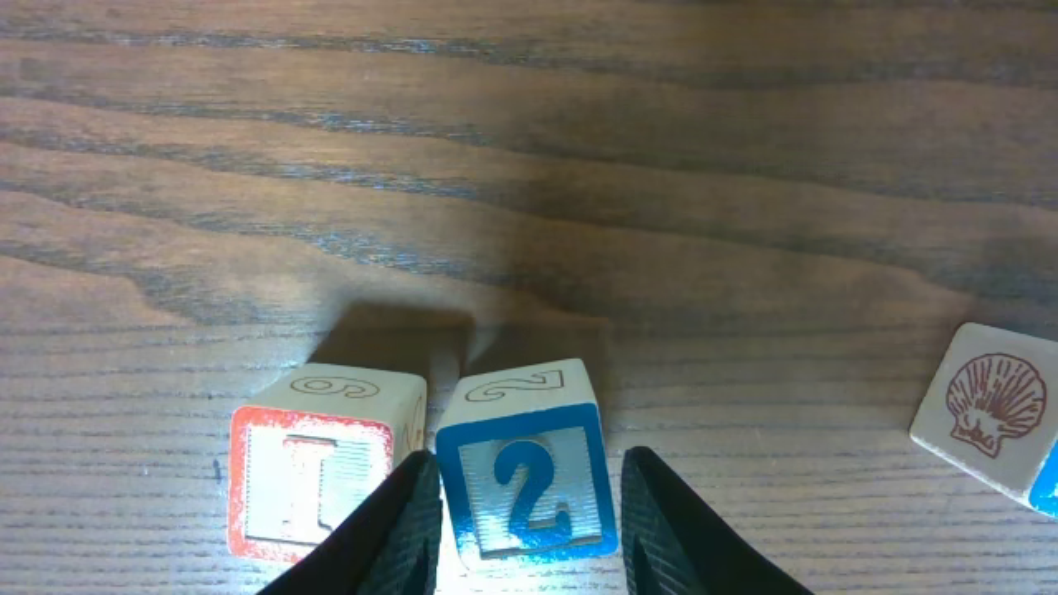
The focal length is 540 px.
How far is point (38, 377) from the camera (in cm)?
12.7
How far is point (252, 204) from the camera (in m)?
0.121
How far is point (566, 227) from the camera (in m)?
0.119
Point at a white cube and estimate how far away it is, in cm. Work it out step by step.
Pixel: (986, 420)
Edges: (979, 478), (1048, 341)
Span in pixels = sqrt((1048 - 979)^2 + (478 - 341)^2) = 153 px
True span ≈ 2.9 cm
Distance = focal length * true span / span in pixels = 540 * 2.9 / 153 = 10.2 cm
